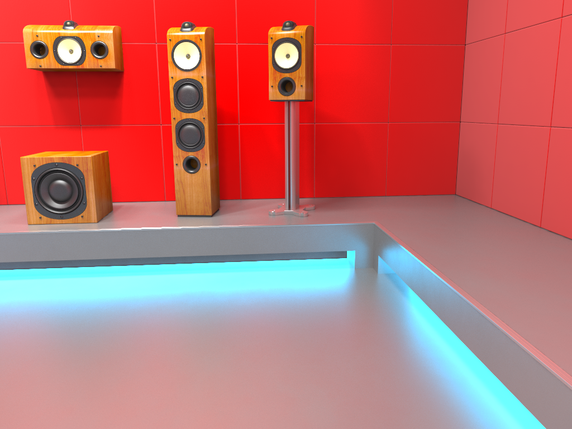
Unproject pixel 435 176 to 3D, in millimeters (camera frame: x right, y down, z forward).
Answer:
(1039, -265, 3430)

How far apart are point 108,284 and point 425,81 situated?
7.67 ft

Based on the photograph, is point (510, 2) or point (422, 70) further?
point (422, 70)

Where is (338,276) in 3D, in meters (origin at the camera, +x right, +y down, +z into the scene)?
(0.27, 0.32, 2.54)

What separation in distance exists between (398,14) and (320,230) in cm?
158

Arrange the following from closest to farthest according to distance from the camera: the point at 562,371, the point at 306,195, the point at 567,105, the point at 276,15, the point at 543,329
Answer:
the point at 562,371 → the point at 543,329 → the point at 567,105 → the point at 276,15 → the point at 306,195

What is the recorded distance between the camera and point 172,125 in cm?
270

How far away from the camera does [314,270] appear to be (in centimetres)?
264

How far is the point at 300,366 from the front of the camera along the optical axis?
1.66 meters

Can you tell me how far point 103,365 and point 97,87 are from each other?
201cm

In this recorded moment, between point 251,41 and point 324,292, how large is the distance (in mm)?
1718

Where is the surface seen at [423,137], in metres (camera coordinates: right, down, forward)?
(0.94, -0.52, 3.37)

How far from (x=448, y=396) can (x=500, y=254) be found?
30.9 inches

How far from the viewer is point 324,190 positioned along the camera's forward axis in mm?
3379

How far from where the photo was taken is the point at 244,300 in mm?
2232

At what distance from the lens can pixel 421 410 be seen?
141 cm

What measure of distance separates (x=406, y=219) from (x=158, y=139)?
164cm

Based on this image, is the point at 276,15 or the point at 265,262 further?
the point at 276,15

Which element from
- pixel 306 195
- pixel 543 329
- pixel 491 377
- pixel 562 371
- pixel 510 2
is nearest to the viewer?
pixel 562 371

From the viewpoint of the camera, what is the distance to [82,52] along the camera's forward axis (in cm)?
284

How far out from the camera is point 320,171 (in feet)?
11.0

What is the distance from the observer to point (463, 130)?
333 centimetres

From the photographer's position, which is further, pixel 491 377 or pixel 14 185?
pixel 14 185
